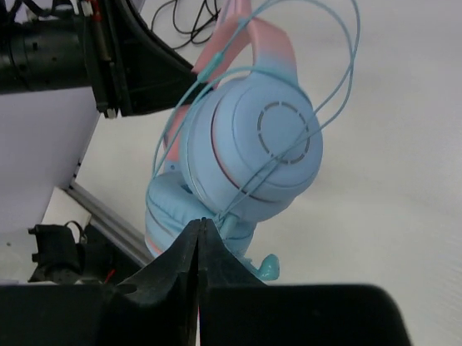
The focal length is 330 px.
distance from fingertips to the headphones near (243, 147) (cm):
4.1
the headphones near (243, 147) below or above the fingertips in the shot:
above
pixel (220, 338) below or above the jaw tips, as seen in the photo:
below
